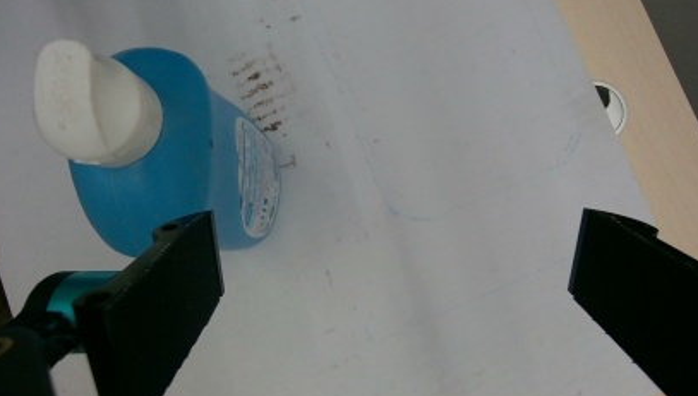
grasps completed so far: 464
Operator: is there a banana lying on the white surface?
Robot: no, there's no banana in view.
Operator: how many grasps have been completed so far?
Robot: 464 grasps
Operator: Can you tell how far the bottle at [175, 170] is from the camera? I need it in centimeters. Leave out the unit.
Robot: 13.3
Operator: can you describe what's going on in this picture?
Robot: a blue bottle with a white cap stands on a white surface that has dark smudges and faint blue lines on it. two black gripper fingers reach in from the lower left and right, and a strip of light wood shows at the upper right.
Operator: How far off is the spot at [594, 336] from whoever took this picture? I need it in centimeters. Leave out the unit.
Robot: 28.9
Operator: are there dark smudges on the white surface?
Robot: yes, there are some
